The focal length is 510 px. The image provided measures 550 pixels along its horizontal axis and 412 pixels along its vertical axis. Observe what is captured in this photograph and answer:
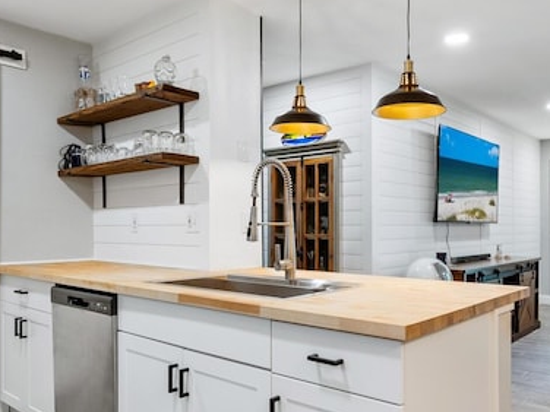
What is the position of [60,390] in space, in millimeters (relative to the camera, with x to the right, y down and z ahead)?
(-1078, 940, 2641)

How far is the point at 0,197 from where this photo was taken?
3.41m

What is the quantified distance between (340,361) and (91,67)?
328cm

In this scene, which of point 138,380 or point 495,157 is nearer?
point 138,380

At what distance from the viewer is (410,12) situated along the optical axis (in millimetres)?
3301

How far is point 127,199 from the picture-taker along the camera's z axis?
3600mm

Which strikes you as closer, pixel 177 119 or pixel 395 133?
pixel 177 119

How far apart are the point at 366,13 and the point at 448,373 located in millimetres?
2546

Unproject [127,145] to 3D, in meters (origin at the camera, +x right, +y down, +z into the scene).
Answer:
(-0.90, -0.37, 3.27)

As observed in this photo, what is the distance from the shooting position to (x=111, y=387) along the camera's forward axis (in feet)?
7.54

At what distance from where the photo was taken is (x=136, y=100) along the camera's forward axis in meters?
3.03

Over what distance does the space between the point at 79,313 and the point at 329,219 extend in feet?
8.04

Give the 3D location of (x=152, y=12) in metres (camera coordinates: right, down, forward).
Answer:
(-0.76, -1.23, 3.38)

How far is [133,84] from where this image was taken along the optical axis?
11.1ft

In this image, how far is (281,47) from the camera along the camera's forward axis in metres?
3.96

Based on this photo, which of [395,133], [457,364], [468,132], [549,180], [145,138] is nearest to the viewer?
[457,364]

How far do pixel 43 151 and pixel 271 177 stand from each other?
1990 mm

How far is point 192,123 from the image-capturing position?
10.2ft

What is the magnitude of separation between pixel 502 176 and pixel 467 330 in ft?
18.2

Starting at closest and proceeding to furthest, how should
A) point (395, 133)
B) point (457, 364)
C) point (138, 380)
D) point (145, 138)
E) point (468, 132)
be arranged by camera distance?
1. point (457, 364)
2. point (138, 380)
3. point (145, 138)
4. point (395, 133)
5. point (468, 132)

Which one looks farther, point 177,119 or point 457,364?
point 177,119

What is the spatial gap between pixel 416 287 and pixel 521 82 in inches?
141

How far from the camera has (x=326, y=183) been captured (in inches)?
179
